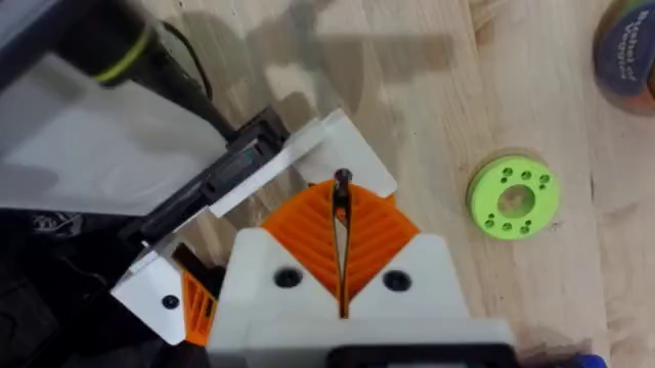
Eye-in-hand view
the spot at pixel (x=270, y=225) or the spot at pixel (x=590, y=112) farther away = the spot at pixel (x=590, y=112)
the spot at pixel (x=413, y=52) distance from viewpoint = 346 millimeters
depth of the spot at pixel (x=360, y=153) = 200 millimeters
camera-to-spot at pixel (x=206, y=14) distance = 333 millimeters
